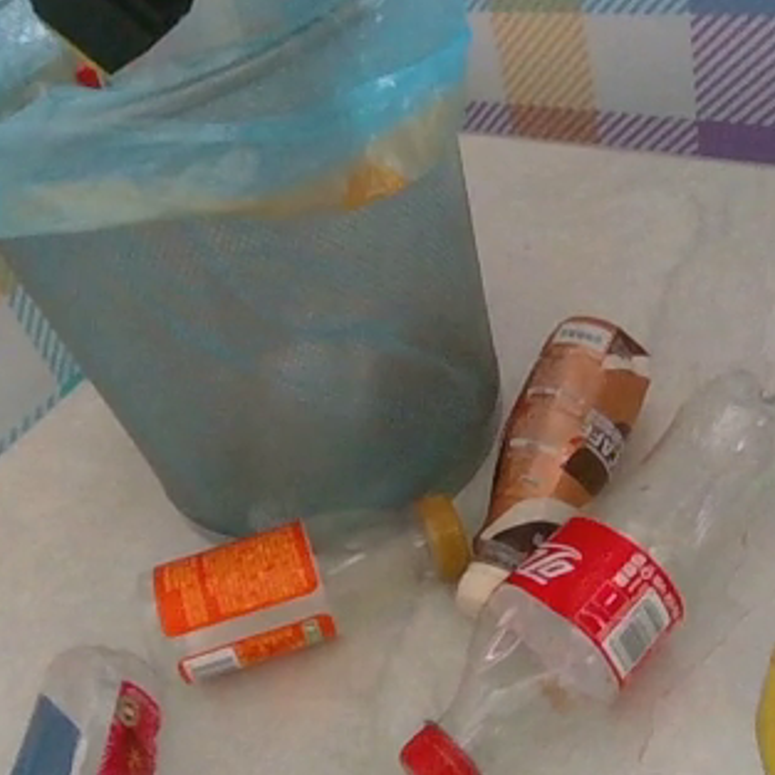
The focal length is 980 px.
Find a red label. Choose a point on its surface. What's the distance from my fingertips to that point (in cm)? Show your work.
Where the fingertips would meet: at (328, 690), depth ≈ 9.3 cm
Red label: at (590, 573), depth ≈ 39.8 cm
Ahead = object depth - fingertip depth = 39.8 - 9.3 = 30.5 cm
Right of the fingertips ≈ 11.0 cm
Down from the fingertips ≈ 6.8 cm
Straight-line distance = √(ahead² + right² + down²) = √(30.5² + 11.0² + 6.8²) = 33.1 cm
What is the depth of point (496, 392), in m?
0.562
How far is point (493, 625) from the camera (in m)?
0.405
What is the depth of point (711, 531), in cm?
42.5
